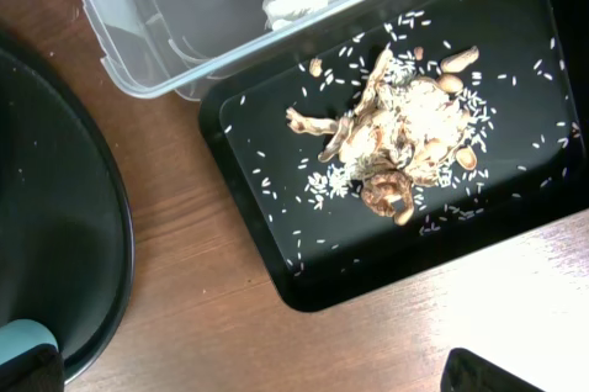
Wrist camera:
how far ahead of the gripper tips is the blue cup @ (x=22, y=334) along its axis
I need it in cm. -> Around 21 cm to go.
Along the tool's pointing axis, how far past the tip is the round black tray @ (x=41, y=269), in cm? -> 24 cm along the approach axis.
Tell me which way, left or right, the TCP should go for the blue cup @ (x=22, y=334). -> The blue cup @ (x=22, y=334)? left.
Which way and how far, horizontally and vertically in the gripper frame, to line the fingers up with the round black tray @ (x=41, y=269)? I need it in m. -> The gripper should go 0.19 m to the left and 0.12 m down.
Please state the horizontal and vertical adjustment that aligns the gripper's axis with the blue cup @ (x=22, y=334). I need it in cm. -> The in-plane displacement from the gripper axis to the blue cup @ (x=22, y=334) amounts to 20 cm to the left and 17 cm down.
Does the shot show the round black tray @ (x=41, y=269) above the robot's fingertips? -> Yes.
